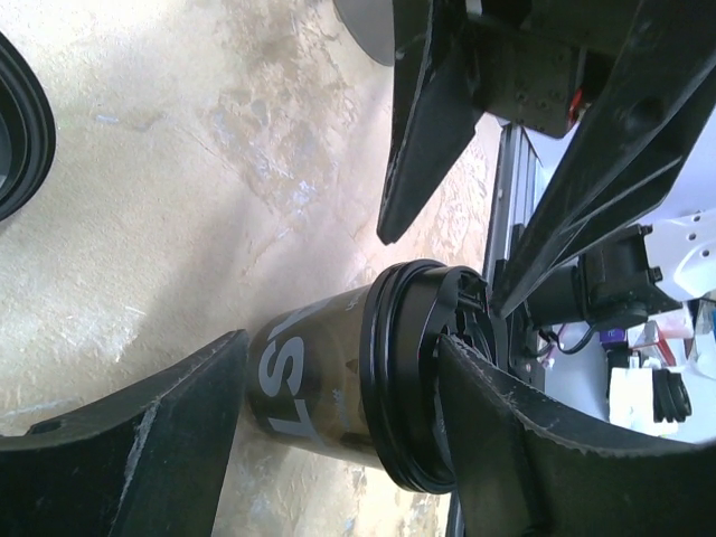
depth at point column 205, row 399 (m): 0.108
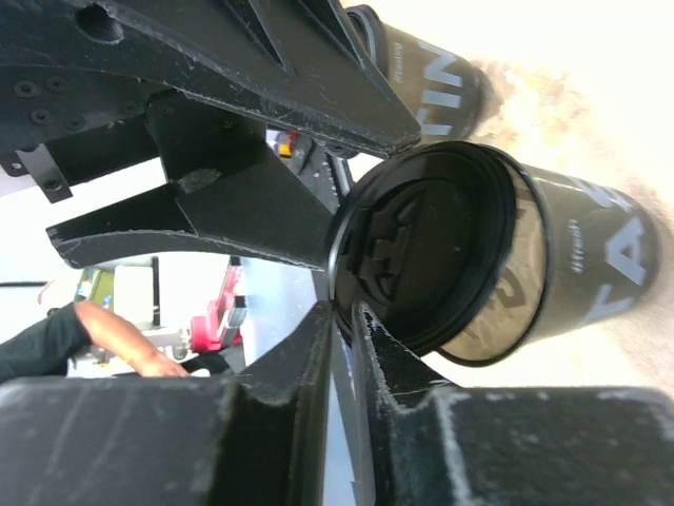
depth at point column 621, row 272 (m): 0.164
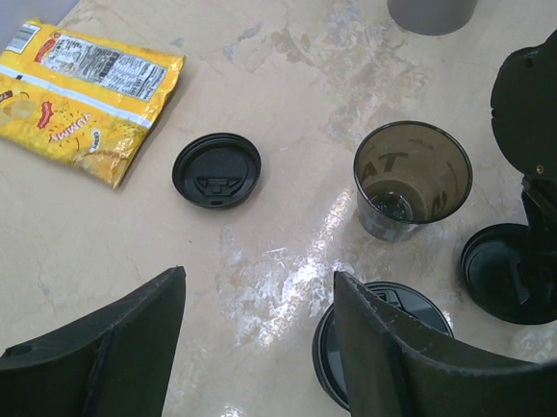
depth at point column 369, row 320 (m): 0.093
